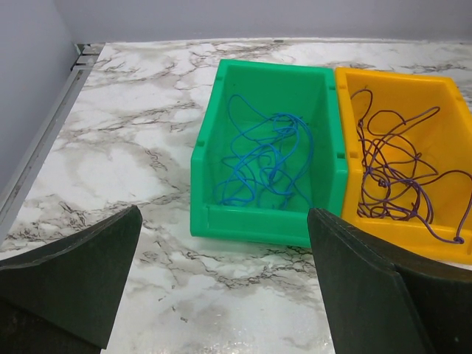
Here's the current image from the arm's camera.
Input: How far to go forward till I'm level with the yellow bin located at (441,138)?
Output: Only counting the approach direction, the yellow bin located at (441,138) is forward of the fingertip plane by 5.3 in.
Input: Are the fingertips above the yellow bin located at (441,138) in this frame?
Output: No.
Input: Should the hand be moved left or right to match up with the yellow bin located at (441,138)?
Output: In this image, the yellow bin located at (441,138) sits on the gripper's right.
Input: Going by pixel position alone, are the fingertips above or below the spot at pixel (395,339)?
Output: The fingertips appear above the spot at pixel (395,339) in the camera image.
